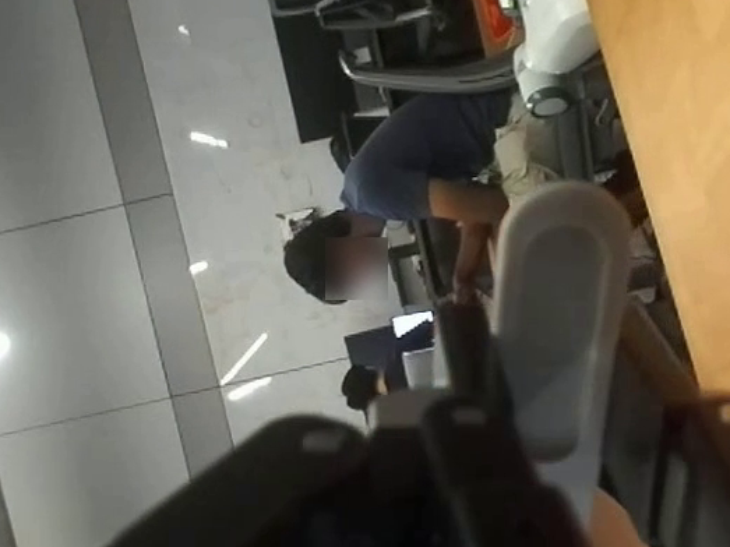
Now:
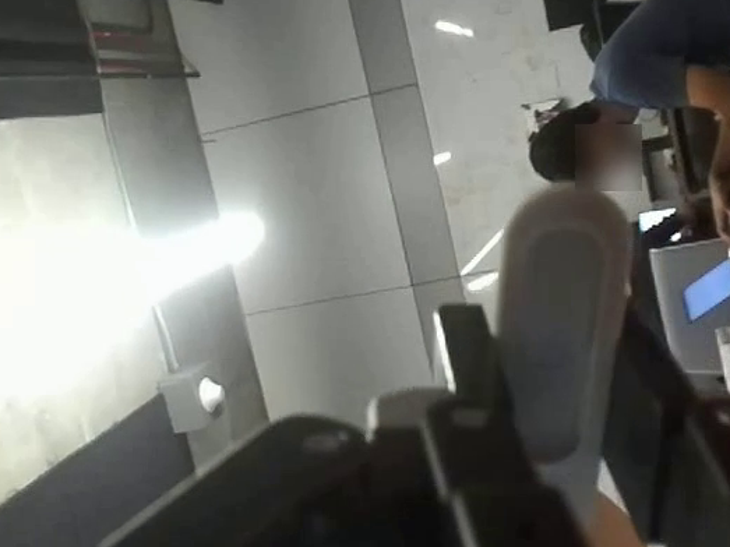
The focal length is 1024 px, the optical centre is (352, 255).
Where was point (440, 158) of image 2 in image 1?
[197, 267]
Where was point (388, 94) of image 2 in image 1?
[143, 203]
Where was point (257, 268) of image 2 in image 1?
[3, 386]
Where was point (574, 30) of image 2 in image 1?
[324, 142]
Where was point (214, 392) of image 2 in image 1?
out of view
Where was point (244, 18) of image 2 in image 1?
out of view
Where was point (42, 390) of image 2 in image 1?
out of view
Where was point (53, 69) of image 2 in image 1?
out of view
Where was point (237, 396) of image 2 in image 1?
out of view
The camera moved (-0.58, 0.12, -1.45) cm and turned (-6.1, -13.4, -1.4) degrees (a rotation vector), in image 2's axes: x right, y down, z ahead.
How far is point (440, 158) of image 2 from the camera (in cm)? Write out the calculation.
In image 1: (197, 267)
Lens distortion: small
With the camera's turn undone = (197, 267) rotated by (6.1, 13.4, 1.4) degrees = (439, 157)
Parallax in x = 439 - 440 = -1 px, too small to triangulate
Depth ≈ 527.7 cm
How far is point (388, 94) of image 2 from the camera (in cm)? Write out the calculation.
In image 1: (143, 203)
Lens distortion: small
With the camera's turn undone = (143, 203) rotated by (6.1, 13.4, 1.4) degrees = (387, 92)
Parallax in y = 92 - 94 = -2 px, too small to triangulate
Depth ≈ 530.9 cm
